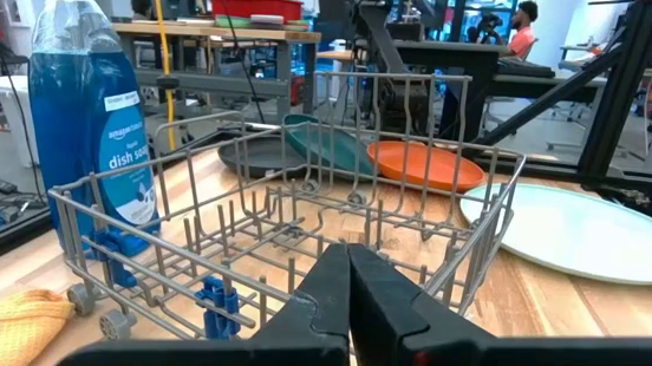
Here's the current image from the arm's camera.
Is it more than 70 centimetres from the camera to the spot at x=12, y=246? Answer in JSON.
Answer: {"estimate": false}
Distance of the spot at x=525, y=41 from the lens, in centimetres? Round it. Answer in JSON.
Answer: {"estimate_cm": 459}
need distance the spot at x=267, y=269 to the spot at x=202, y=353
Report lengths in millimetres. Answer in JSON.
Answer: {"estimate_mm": 366}
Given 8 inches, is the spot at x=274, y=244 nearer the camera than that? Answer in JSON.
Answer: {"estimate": false}
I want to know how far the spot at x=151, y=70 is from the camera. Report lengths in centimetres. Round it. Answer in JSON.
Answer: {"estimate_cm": 269}
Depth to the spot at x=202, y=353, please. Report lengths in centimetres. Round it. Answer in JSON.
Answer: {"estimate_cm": 3}
